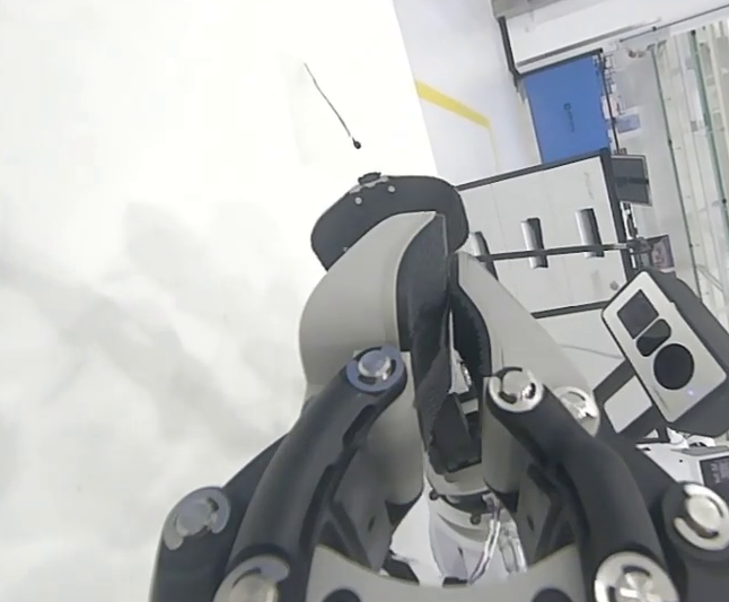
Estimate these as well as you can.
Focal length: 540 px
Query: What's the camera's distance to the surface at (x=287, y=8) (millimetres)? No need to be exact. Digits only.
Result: 408
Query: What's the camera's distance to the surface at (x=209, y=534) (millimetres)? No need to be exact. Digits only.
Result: 78
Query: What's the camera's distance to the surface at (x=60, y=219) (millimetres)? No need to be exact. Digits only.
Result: 230
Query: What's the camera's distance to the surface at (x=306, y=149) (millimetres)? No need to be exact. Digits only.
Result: 409
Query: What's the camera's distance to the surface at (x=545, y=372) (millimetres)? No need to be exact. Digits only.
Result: 96
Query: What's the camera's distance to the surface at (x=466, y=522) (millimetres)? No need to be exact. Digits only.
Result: 259
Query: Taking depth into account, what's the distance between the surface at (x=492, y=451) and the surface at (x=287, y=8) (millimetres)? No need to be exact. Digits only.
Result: 418
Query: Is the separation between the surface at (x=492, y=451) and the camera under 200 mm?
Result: yes
